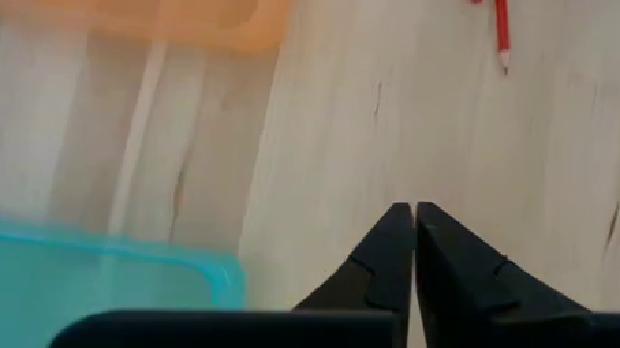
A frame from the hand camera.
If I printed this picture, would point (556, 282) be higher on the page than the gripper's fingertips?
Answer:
No.
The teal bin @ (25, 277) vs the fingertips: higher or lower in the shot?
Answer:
In the shot, the teal bin @ (25, 277) appears lower than the fingertips.
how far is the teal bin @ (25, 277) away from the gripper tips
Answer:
I'd put it at 32.7 centimeters.
